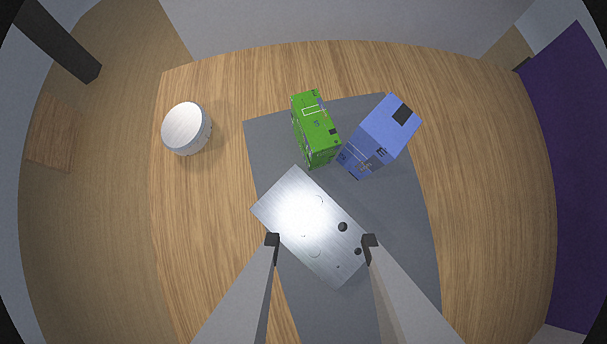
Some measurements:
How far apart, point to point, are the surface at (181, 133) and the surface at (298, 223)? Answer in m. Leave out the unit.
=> 0.21
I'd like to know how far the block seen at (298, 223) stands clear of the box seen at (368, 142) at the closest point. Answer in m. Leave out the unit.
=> 0.05
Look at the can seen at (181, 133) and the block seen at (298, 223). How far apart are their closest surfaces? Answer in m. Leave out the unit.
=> 0.12
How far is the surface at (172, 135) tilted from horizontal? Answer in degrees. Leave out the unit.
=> 0
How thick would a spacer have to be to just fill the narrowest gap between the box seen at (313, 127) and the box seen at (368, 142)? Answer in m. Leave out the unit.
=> 0.01
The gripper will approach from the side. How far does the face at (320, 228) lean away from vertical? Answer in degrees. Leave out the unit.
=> 90
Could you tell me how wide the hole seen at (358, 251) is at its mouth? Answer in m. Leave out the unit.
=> 0.01
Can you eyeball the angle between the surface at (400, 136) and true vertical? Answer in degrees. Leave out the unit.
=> 90
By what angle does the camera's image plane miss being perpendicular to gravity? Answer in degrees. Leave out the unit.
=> 11
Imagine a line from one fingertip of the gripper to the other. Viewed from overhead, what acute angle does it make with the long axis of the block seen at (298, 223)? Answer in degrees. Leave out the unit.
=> 43
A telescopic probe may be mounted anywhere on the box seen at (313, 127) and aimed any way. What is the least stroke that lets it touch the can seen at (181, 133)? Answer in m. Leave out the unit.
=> 0.13
